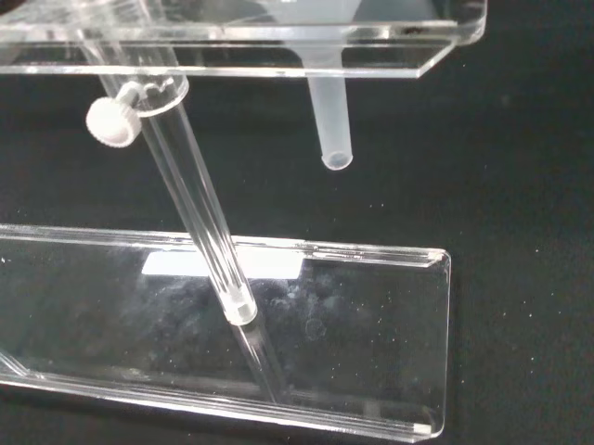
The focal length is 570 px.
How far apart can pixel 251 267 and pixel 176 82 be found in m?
0.148

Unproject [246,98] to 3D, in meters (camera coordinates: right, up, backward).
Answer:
(-0.039, 0.091, -0.414)

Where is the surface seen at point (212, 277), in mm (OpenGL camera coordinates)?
(-39, -24, -253)

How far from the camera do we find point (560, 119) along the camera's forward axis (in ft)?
1.152

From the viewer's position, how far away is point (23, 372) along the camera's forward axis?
28.0cm

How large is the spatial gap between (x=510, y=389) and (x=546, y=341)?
0.030 meters

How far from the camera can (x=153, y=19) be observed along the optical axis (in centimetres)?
12.8

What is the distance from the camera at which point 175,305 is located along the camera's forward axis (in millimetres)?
293

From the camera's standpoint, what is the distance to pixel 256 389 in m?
0.256

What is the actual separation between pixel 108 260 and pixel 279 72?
23.1cm

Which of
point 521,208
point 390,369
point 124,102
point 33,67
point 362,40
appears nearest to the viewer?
point 362,40

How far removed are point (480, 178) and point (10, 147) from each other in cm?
32.5

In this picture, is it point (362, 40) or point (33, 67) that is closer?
point (362, 40)

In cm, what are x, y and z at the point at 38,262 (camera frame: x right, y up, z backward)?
(-15.0, -2.3, -32.8)

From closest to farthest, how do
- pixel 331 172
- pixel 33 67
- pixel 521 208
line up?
pixel 33 67 → pixel 521 208 → pixel 331 172

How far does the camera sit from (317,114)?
0.175 metres

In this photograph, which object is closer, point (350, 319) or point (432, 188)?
point (350, 319)

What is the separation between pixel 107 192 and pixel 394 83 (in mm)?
209

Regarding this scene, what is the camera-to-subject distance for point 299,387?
0.833 feet

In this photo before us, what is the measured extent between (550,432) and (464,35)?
18.3 centimetres

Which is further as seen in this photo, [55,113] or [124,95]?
[55,113]

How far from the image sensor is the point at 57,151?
40.1 centimetres

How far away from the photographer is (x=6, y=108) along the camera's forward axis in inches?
17.67
